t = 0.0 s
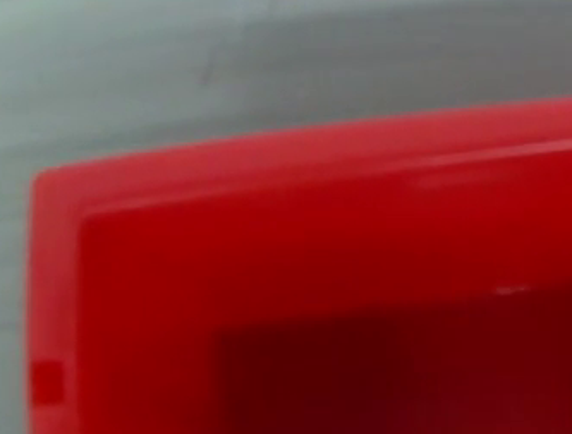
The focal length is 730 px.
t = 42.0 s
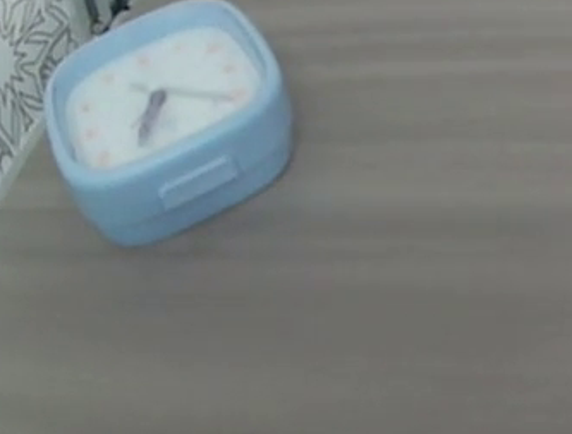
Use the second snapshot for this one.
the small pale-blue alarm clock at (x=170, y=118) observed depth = 26.5 centimeters.
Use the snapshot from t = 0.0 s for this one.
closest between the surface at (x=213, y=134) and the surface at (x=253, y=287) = The surface at (x=253, y=287).
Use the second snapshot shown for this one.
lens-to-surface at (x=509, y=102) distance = 28.6 centimeters.
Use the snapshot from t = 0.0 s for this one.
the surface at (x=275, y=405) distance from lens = 16.9 centimeters.
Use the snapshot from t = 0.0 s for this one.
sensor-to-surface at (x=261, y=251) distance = 13.0 centimeters.
